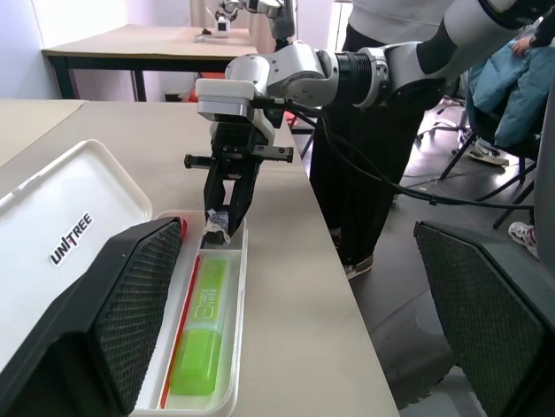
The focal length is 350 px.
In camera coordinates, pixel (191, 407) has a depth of 19.1 centimeters.
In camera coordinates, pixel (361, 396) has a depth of 19.9 centimeters.
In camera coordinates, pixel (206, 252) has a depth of 30.3 centimeters.
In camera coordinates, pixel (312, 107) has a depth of 34.8 centimeters.
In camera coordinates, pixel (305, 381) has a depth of 20.6 centimeters.
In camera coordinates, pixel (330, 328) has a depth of 24.2 centimeters.
